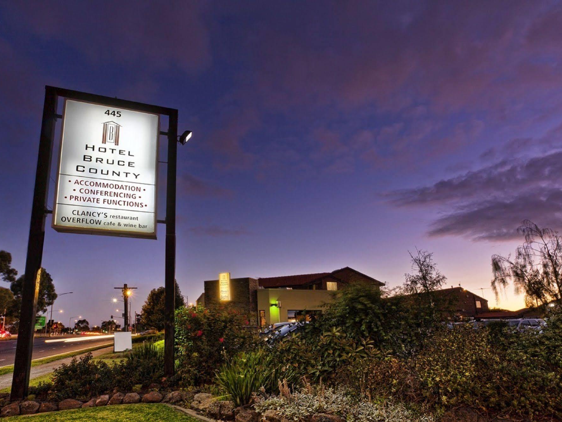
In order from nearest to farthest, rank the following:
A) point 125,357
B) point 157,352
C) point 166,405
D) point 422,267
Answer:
point 166,405 < point 157,352 < point 125,357 < point 422,267

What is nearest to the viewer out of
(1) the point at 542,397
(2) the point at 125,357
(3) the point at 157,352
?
(1) the point at 542,397

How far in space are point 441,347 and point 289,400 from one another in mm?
2358

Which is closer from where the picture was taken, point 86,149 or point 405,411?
point 405,411

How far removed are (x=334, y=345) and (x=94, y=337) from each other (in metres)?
58.2

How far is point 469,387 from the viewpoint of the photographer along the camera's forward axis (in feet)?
15.0

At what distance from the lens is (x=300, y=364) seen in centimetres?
679

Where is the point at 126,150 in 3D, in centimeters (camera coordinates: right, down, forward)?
(-362, -141, 942)

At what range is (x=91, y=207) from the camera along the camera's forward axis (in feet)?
28.8

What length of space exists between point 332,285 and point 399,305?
43492 mm

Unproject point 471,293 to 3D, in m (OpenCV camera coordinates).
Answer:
(34.96, 15.14, 71.61)

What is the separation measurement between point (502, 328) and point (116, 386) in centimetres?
736

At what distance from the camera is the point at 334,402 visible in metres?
5.17

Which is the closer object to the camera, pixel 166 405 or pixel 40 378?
pixel 166 405

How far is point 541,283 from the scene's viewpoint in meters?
27.0

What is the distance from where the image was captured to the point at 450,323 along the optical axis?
25.0 ft

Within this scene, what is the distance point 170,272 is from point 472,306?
72002 millimetres

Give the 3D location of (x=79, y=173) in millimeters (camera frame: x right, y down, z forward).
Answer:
(-4430, -822, 8879)

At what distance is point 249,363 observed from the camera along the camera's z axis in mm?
6338

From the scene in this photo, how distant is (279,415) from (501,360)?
2989 millimetres

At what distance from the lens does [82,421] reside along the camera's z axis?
582cm

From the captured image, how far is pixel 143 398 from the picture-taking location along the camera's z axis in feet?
22.8

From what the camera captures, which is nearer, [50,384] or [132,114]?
[50,384]
